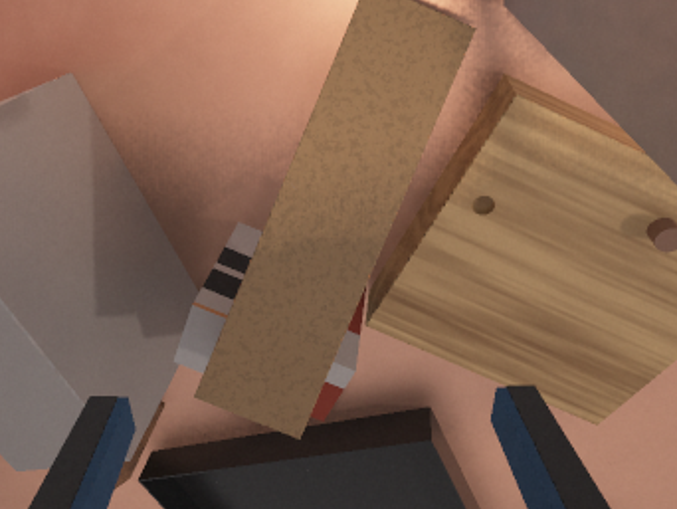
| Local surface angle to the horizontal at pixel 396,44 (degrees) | 29 |
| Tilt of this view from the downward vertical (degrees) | 35 |
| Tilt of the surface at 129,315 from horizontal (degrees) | 90 |
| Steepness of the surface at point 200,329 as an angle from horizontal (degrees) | 0 |
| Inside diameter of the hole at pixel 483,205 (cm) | 1 |
